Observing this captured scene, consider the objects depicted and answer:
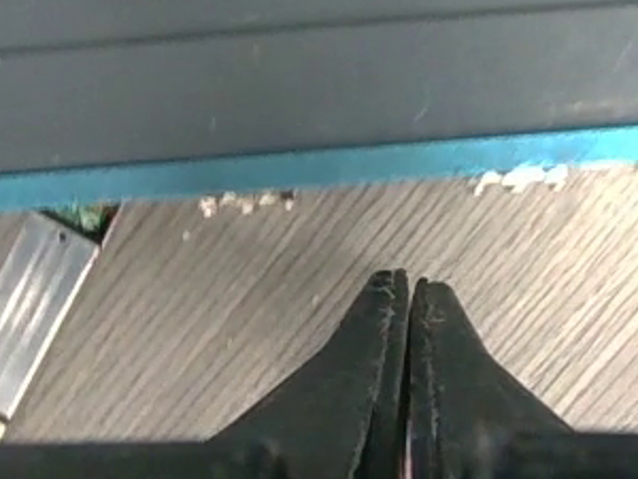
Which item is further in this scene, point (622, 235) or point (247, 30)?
point (622, 235)

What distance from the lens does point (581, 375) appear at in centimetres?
16.8

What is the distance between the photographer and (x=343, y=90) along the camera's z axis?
0.379 feet

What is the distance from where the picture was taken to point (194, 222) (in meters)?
0.168

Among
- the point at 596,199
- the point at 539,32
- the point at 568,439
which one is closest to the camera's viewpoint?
the point at 568,439

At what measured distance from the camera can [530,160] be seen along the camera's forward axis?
116 mm

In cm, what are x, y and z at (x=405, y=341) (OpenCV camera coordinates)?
(1.1, 1.2, 11.1)

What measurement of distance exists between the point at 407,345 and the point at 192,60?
4.4 cm

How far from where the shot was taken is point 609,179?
158 millimetres

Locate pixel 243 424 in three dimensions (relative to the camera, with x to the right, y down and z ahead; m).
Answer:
(-0.007, 0.017, 0.087)

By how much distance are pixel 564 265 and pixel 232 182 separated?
0.071m

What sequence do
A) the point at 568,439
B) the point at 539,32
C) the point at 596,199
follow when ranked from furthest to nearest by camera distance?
the point at 596,199 > the point at 539,32 > the point at 568,439

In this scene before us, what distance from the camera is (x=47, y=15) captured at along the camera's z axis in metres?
0.117

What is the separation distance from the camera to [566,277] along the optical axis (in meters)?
0.164

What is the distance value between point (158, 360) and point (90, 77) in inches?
2.79

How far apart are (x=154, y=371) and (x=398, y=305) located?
0.217ft

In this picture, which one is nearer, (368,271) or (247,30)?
(247,30)

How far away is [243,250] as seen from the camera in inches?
6.62

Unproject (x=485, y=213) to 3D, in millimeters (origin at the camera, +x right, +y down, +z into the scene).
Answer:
(30, -5, 162)

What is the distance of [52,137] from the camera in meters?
0.121

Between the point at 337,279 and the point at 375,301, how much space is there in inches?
1.64

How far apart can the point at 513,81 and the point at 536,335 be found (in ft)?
0.221
